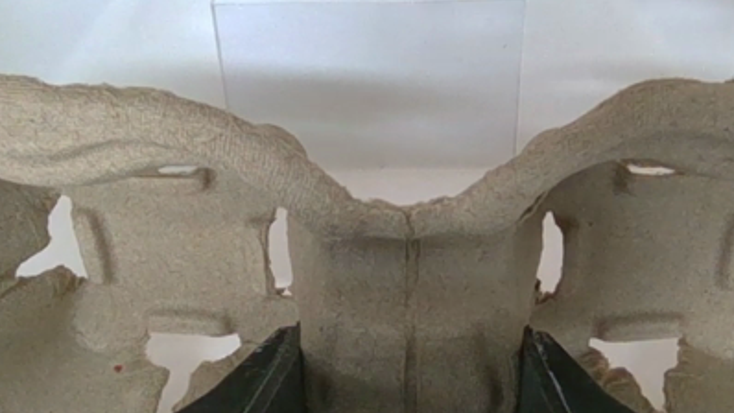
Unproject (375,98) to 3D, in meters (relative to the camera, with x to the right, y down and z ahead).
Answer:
(0.003, -0.036, 0.269)

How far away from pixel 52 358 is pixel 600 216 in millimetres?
117

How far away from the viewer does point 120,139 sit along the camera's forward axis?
0.370 feet

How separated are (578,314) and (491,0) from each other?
5.16 inches

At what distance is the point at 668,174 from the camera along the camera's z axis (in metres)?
0.14

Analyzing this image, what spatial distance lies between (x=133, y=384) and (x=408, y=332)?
8.2 cm

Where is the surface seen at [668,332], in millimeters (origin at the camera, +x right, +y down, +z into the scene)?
(64, 27, 163)

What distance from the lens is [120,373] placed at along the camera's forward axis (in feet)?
0.58

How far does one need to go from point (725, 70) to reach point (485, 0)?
0.09 meters

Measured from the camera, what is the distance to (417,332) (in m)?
0.12

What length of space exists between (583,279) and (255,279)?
2.54 inches

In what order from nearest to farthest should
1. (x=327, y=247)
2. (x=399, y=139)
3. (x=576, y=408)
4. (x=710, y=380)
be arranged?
(x=576, y=408)
(x=327, y=247)
(x=710, y=380)
(x=399, y=139)

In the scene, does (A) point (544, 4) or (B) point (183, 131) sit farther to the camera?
(A) point (544, 4)

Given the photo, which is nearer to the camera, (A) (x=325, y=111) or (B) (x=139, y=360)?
(B) (x=139, y=360)

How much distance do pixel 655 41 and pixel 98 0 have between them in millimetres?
178

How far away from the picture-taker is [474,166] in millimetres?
280

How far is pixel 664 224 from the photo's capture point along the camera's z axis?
0.482 feet

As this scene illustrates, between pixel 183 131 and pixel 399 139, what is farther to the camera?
pixel 399 139

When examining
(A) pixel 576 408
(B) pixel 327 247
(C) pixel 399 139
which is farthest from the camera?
(C) pixel 399 139

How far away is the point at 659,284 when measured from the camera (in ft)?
0.51

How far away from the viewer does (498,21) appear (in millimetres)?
257

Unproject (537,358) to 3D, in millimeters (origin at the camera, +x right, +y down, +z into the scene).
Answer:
(27, 24, 121)

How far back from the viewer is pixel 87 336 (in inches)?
6.86
